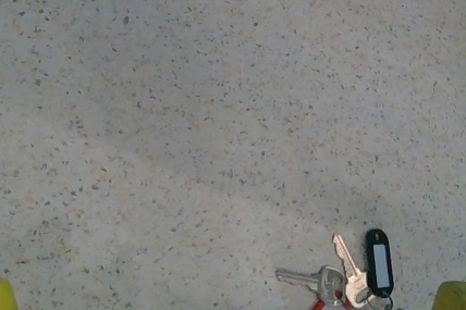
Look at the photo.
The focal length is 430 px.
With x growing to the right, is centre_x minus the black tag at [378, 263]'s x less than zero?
yes
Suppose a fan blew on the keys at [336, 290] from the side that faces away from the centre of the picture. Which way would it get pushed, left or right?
left
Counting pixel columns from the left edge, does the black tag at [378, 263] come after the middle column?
yes
